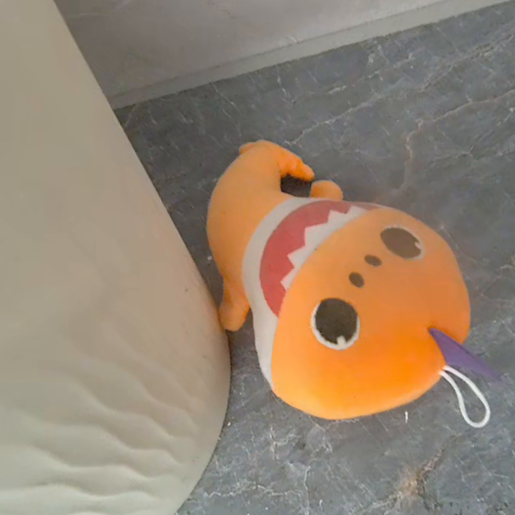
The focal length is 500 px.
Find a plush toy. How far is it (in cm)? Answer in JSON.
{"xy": [344, 274], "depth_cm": 24.0}
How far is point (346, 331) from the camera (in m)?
0.24
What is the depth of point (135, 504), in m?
0.24
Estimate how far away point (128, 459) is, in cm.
20.9
